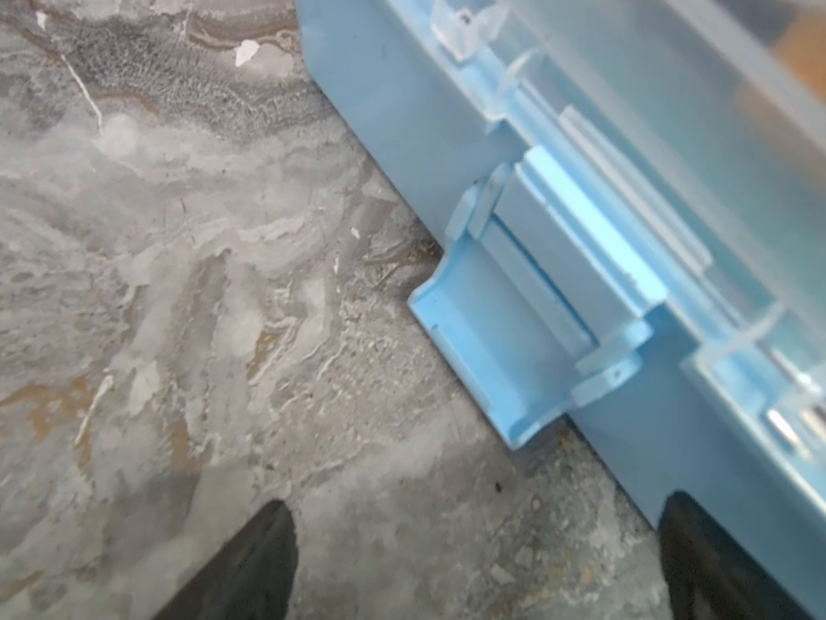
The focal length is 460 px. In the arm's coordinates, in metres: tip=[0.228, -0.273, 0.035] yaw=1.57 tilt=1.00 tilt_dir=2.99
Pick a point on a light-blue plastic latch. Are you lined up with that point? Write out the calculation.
Light-blue plastic latch: pixel (538, 298)
Where the gripper would land if lowered vertically: (447, 528)
Offset right in the image: about 0.008 m
Offset up in the image: about 0.036 m
Image right, in the arm's axes = (cos(yaw), sin(yaw)) = (cos(1.57), sin(1.57)) = (0.001, 1.000)
Image up, in the arm's axes = (-sin(yaw), cos(yaw)) = (-1.000, 0.001)
Move = offset right * image right + offset up * image up = 0.008 * (0.001, 1.000) + 0.036 * (-1.000, 0.001) = (-0.036, 0.008) m
Goal = tip + move = (0.228, -0.273) + (-0.036, 0.008) = (0.192, -0.265) m
Distance to move = sqrt((-0.036)^2 + 0.008^2) = 0.037 m
Lined up (within 0.02 m)? 0.037 >= 0.02, so no
